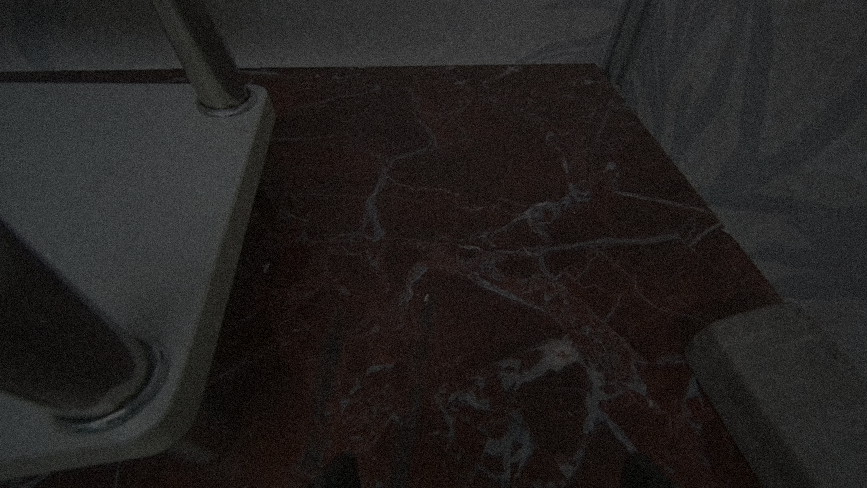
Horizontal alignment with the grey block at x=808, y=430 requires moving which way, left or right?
Right.
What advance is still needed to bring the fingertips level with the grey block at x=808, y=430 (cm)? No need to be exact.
5 centimetres.
